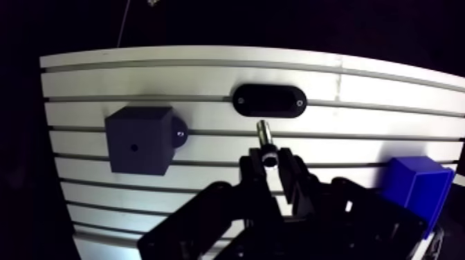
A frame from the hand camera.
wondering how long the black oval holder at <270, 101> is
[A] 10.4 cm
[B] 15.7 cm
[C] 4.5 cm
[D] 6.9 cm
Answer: [A] 10.4 cm
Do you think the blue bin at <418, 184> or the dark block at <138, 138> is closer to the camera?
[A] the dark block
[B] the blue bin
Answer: [A] the dark block
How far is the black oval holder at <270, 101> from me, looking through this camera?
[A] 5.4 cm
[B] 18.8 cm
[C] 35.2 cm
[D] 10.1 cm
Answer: [C] 35.2 cm
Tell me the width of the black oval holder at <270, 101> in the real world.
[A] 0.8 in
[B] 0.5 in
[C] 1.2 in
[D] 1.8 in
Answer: [D] 1.8 in
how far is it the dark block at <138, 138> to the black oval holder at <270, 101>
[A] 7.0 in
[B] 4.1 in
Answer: [A] 7.0 in
